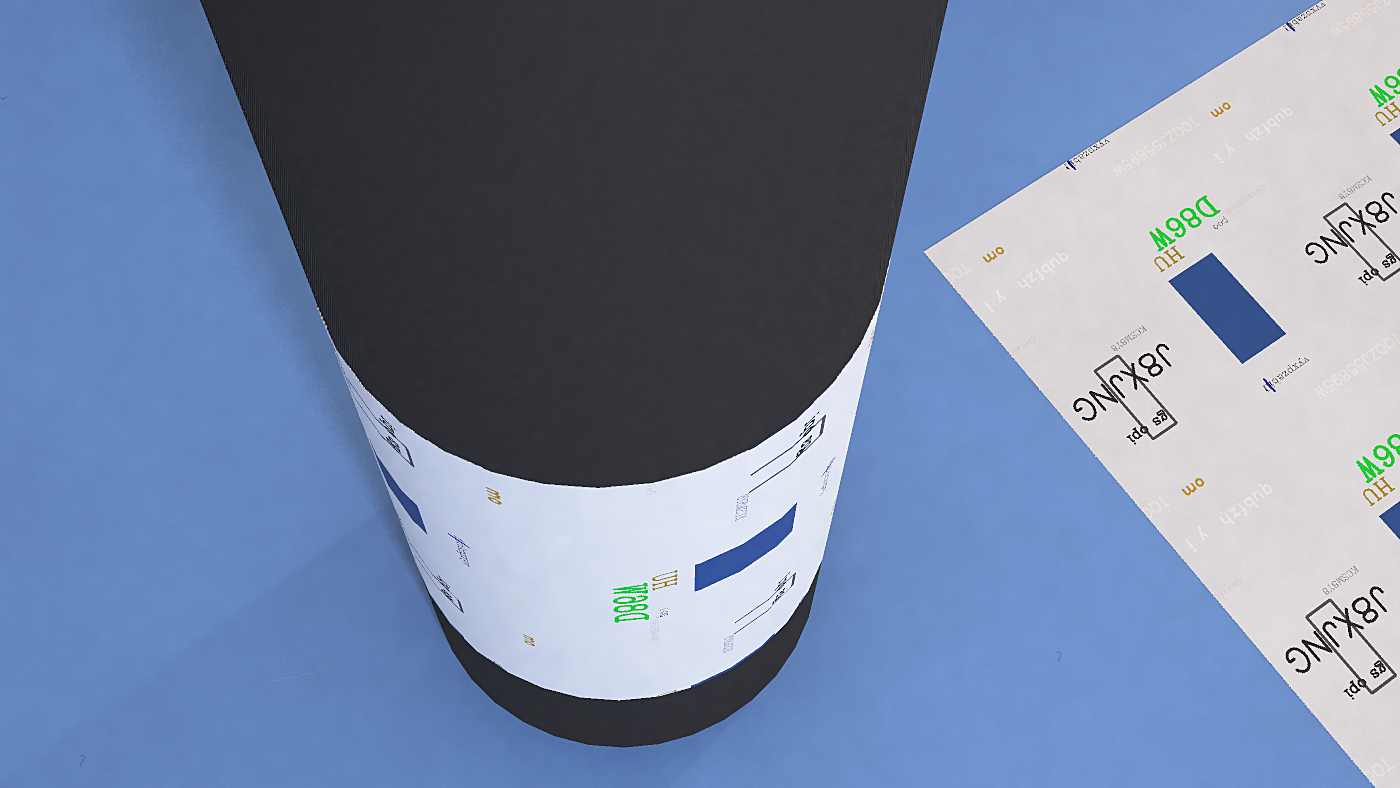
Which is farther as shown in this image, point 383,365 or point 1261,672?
point 1261,672

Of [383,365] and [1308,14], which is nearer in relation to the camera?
[383,365]

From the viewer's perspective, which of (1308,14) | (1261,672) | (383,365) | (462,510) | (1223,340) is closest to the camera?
(383,365)

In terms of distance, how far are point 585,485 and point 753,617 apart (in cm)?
9.4

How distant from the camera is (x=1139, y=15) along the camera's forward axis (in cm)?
48.3

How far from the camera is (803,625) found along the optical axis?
407 millimetres

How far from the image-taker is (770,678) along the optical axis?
1.329ft

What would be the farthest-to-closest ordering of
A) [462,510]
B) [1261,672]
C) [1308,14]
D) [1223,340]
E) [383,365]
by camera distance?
[1308,14] → [1223,340] → [1261,672] → [462,510] → [383,365]

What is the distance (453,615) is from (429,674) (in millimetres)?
54

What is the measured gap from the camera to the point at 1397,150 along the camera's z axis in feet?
1.530

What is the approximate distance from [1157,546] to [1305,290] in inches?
3.10

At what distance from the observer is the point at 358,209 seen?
0.664ft

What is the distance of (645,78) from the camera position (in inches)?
7.13

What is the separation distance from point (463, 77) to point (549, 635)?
0.166 metres

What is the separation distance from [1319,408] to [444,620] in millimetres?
212

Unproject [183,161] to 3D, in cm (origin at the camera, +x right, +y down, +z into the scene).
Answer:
(-12.9, -5.8, 46.0)

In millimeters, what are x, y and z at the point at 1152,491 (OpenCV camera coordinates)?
(105, 23, 427)

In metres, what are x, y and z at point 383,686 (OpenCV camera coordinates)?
(-0.070, 0.064, 0.406)

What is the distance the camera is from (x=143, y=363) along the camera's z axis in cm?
43.8

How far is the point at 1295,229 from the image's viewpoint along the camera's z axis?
45.7 cm

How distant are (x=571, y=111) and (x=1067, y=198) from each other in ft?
0.974

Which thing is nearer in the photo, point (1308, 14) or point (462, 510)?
point (462, 510)

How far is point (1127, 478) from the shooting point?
0.429 metres
